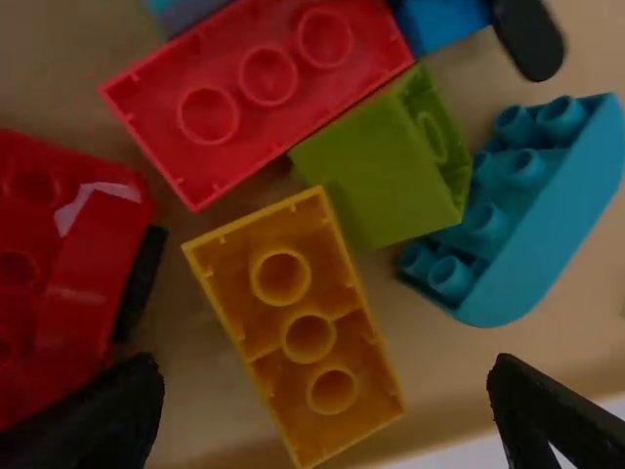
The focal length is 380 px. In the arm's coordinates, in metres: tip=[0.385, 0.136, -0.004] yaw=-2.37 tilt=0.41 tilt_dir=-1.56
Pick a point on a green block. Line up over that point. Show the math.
Green block: pixel (386, 166)
Where the gripper would land: (322, 376)
Error right in the picture ≈ 0.013 m
Error up in the picture ≈ 0.052 m
Picture right, in the arm's axes = (cos(yaw), sin(yaw)) = (cos(-2.37), sin(-2.37)) = (-0.717, -0.697)
Picture up, in the arm's axes = (-sin(yaw), cos(yaw)) = (0.697, -0.717)
Move = error right × picture right + error up × picture up = 0.013 × (-0.717, -0.697) + 0.052 × (0.697, -0.717) = (0.027, -0.046) m
Target = tip + move = (0.385, 0.136) + (0.027, -0.046) = (0.412, 0.090) m
Distance to move = √(0.027² + (-0.046)²) = 0.053 m
Lined up already (within 0.02 m)? 0.053 ≥ 0.02, so no
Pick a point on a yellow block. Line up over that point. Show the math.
Yellow block: pixel (308, 337)
Where the gripper would land: (322, 376)
Error right in the picture ≈ -0.003 m
Error up in the picture ≈ 0.011 m
Picture right, in the arm's axes = (cos(yaw), sin(yaw)) = (cos(-2.37), sin(-2.37)) = (-0.717, -0.697)
Picture up, in the arm's axes = (-sin(yaw), cos(yaw)) = (0.697, -0.717)
Move = error right × picture right + error up × picture up = -0.003 × (-0.717, -0.697) + 0.011 × (0.697, -0.717) = (0.010, -0.006) m
Target = tip + move = (0.385, 0.136) + (0.010, -0.006) = (0.395, 0.130) m
Distance to move = √(0.010² + (-0.006)²) = 0.012 m
Lined up already (within 0.02 m)? 0.012 < 0.02, so yes
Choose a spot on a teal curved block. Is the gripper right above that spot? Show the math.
Teal curved block: pixel (518, 205)
Where the gripper would land: (322, 376)
Error right in the picture ≈ 0.045 m
Error up in the picture ≈ 0.042 m
Picture right, in the arm's axes = (cos(yaw), sin(yaw)) = (cos(-2.37), sin(-2.37)) = (-0.717, -0.697)
Picture up, in the arm's axes = (-sin(yaw), cos(yaw)) = (0.697, -0.717)
Move = error right × picture right + error up × picture up = 0.045 × (-0.717, -0.697) + 0.042 × (0.697, -0.717) = (-0.003, -0.061) m
Target = tip + move = (0.385, 0.136) + (-0.003, -0.061) = (0.382, 0.075) m
Distance to move = √((-0.003)² + (-0.061)²) = 0.061 m
Lined up (within 0.02 m)? 0.061 ≥ 0.02, so no
